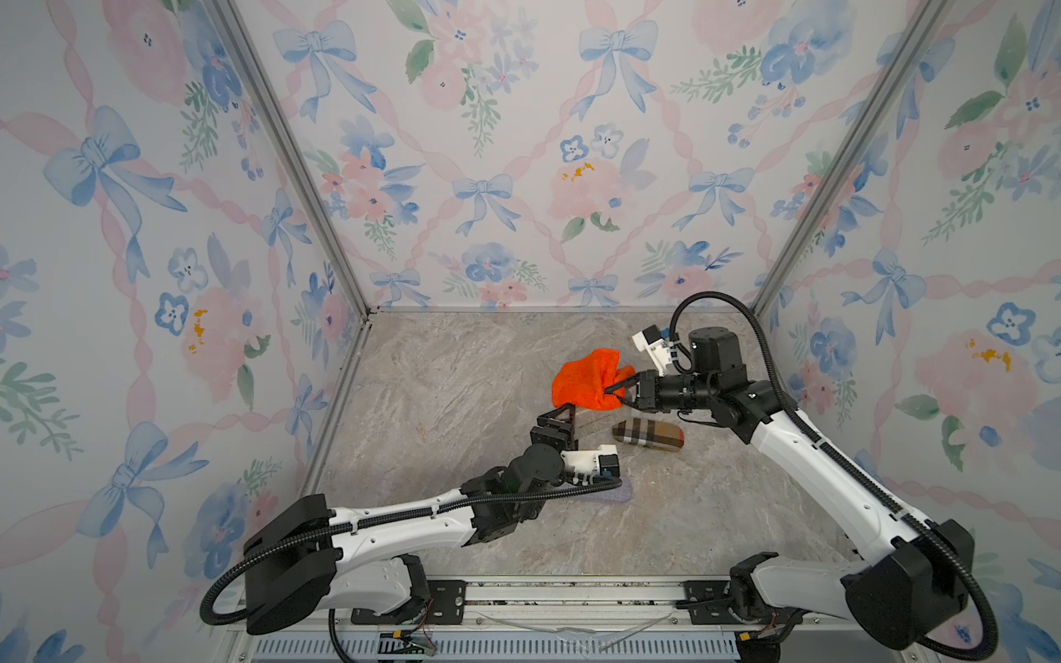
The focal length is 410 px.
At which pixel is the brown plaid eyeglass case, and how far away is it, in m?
(652, 433), 0.940 m
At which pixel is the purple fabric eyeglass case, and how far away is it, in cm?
(623, 494), 85.4 cm
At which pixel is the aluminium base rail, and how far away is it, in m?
(582, 619), 0.745 m
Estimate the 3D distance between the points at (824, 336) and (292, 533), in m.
1.124
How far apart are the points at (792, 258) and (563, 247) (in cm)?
60.0
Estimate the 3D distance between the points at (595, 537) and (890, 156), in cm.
95.3
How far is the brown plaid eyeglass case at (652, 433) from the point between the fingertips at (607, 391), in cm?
26.7
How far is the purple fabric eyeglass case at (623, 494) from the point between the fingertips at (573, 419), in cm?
22.5
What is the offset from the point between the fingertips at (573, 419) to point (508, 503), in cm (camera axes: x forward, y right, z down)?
-16.9, -10.9, 9.4
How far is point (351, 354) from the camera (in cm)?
118.5
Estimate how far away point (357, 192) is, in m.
0.982
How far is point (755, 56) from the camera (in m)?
0.778
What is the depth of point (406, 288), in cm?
121.4
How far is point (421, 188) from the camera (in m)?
0.983
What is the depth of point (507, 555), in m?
0.811
